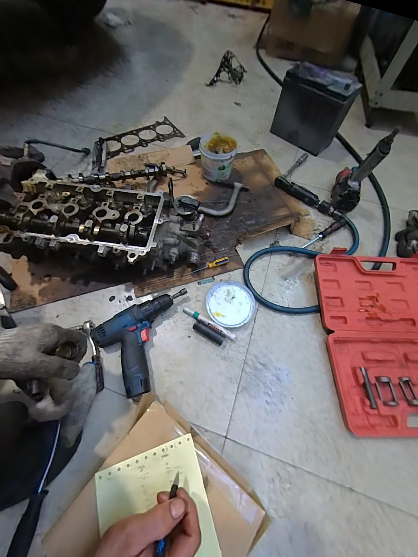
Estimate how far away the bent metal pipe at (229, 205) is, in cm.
69.5
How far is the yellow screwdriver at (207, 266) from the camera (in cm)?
57.7
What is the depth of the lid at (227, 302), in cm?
54.2
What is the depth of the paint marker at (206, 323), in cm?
51.0
